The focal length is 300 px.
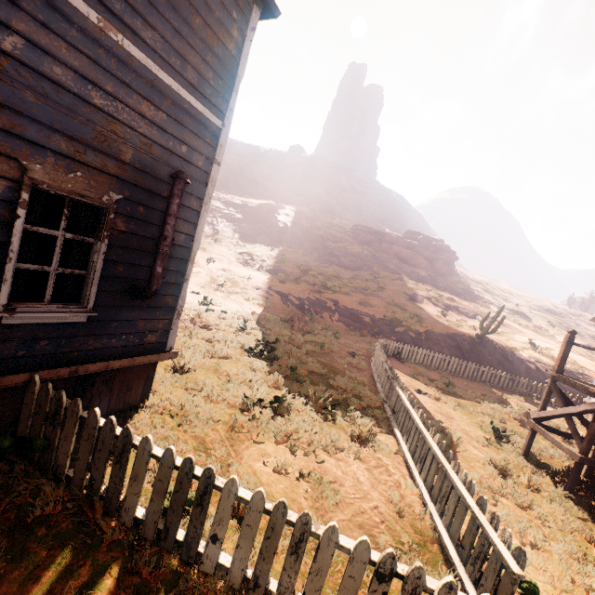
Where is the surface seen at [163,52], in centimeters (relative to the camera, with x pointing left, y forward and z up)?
(173, 383, 315)

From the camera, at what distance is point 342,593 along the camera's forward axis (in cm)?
263

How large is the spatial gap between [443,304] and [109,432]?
32106 millimetres

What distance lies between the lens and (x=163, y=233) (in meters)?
4.09

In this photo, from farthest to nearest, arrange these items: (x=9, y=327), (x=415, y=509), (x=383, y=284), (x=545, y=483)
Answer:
(x=383, y=284), (x=545, y=483), (x=415, y=509), (x=9, y=327)

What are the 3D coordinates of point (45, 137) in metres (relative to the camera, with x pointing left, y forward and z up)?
(2.62, 3.08, 1.66)

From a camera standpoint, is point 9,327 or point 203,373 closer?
point 9,327

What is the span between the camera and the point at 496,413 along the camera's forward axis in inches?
428

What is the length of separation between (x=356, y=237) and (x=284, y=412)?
4148 cm

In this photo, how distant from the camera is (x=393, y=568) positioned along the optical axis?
254cm

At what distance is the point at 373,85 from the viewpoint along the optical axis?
78.4 meters

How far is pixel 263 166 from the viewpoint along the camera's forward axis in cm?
6284

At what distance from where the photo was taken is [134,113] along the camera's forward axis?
12.3 ft

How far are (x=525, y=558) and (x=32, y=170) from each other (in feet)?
20.9

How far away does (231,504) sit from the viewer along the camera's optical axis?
9.38 feet

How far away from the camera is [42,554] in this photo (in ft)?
9.04

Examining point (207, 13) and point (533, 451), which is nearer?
point (207, 13)

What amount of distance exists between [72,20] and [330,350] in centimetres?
1260

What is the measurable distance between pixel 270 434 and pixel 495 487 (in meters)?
4.70

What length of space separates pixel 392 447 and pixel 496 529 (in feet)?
10.2

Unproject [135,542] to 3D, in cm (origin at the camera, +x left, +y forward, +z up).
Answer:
(169, 310, -255)

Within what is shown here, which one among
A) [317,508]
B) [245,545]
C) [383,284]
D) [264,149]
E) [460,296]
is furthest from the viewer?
[264,149]

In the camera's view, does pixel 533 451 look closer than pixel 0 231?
No
